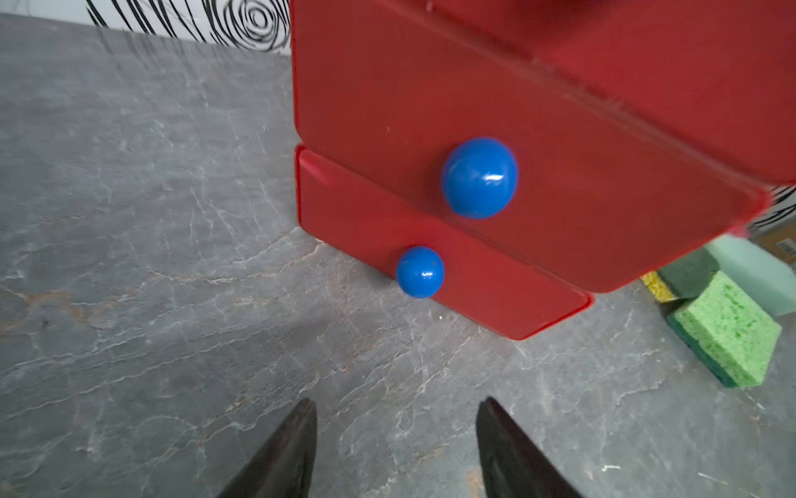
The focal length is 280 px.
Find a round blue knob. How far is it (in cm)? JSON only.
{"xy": [479, 172], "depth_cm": 10.7}
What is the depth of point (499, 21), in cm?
8.6
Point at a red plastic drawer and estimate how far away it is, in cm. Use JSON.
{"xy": [404, 87], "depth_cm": 11.1}
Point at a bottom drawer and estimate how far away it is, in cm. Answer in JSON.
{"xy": [352, 213], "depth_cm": 17.7}
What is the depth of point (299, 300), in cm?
18.7
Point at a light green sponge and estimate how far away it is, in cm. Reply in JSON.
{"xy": [725, 327], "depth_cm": 26.2}
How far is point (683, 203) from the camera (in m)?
0.104
